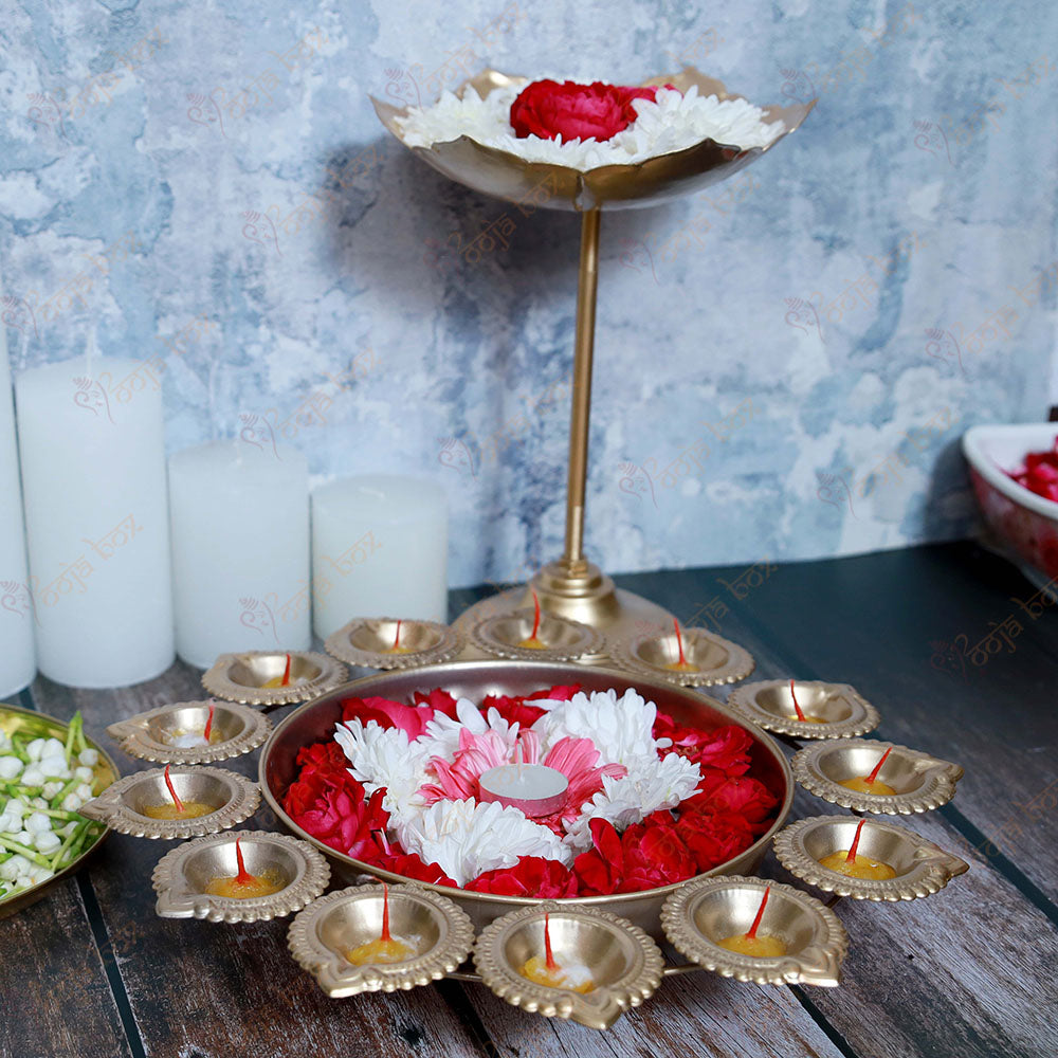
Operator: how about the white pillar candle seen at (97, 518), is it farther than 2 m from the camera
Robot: No
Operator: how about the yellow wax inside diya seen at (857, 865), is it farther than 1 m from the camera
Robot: No
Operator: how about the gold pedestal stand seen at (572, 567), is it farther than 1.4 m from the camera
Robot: No
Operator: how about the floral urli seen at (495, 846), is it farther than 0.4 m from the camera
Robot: Yes
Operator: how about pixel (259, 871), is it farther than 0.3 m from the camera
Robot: Yes
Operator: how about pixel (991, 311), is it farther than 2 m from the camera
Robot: No
